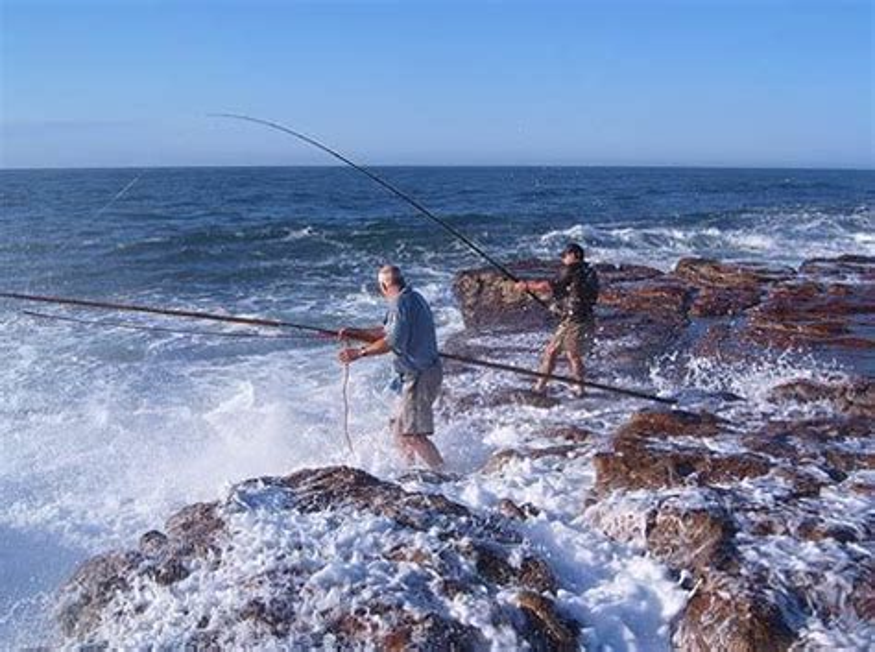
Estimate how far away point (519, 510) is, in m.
5.78
